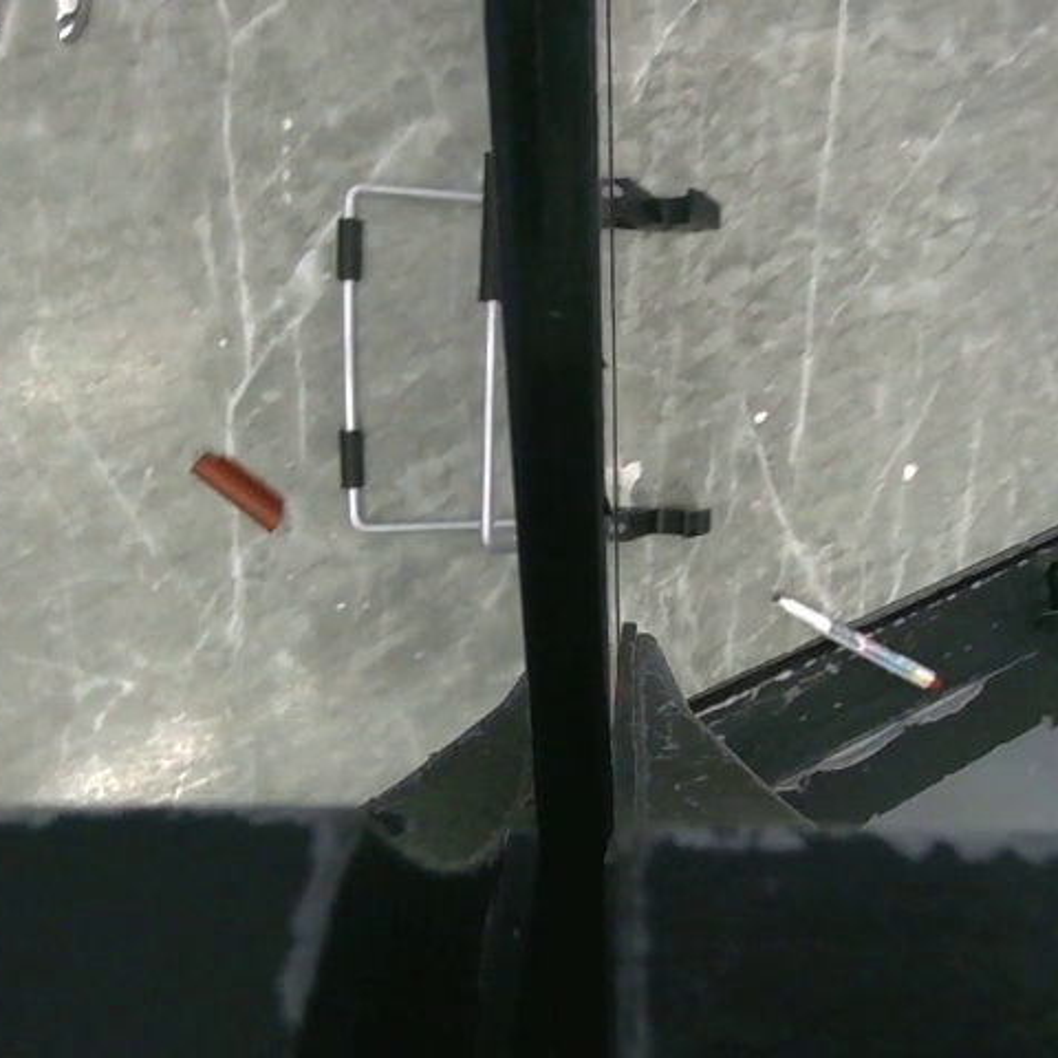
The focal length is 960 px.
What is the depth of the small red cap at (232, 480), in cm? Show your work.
Actual size ≈ 4.2 cm
Endpoints: (201, 456), (283, 520)
Size in pixels = sqrt((283 - 201)^2 + (520 - 456)^2) = 104 px
Distance from the camera = focal length * actual size / size in pixels = 960 * 4.2 / 104 = 38.8 cm
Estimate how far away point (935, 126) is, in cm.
52.8
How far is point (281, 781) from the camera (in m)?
0.441
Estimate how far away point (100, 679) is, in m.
0.403
